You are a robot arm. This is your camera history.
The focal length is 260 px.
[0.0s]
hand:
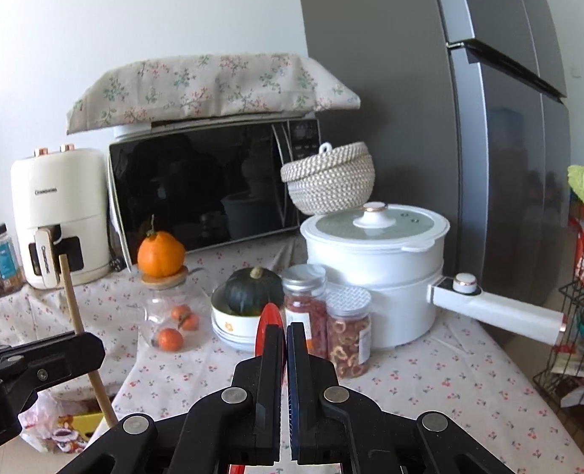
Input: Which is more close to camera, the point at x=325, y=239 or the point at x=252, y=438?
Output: Should be the point at x=252, y=438.
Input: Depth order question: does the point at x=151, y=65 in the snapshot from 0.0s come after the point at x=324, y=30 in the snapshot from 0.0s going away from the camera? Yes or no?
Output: No.
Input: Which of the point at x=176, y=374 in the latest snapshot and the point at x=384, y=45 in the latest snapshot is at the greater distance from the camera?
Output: The point at x=384, y=45 in the latest snapshot, I'd say.
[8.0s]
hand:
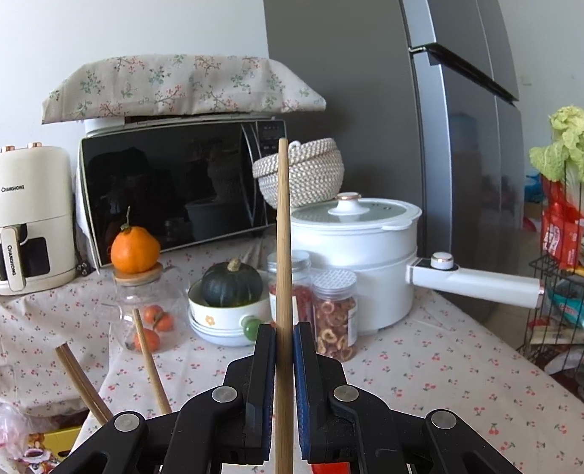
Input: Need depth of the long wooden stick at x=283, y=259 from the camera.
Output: It's 13.6 cm away.
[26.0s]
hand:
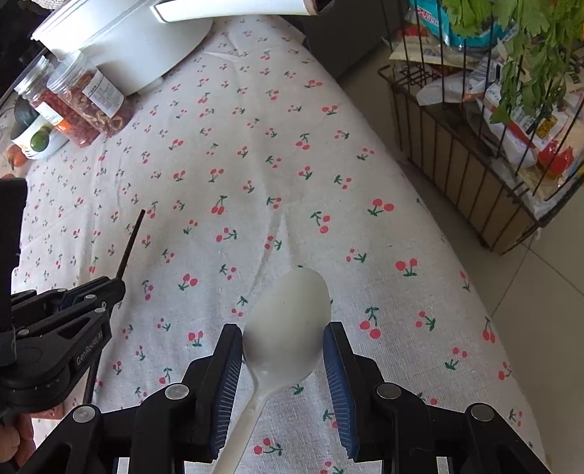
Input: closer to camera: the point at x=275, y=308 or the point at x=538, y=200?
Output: It's the point at x=275, y=308.
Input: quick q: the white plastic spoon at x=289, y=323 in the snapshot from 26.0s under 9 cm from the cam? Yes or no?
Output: No.
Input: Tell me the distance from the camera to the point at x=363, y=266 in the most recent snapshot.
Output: Close to 19.2 cm.
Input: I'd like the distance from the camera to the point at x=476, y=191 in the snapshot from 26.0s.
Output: That's 36.1 cm.
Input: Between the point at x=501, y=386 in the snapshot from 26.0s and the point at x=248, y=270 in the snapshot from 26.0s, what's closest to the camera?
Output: The point at x=501, y=386 in the snapshot from 26.0s, by the look of it.
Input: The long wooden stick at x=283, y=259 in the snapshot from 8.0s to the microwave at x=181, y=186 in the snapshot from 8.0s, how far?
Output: Just about 51.9 cm.
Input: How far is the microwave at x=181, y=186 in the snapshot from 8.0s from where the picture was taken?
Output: It's roughly 59.5 cm from the lens.
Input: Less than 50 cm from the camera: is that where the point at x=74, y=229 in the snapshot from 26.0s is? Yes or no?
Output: Yes.
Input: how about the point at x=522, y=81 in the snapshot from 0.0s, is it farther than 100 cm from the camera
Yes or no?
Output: No.
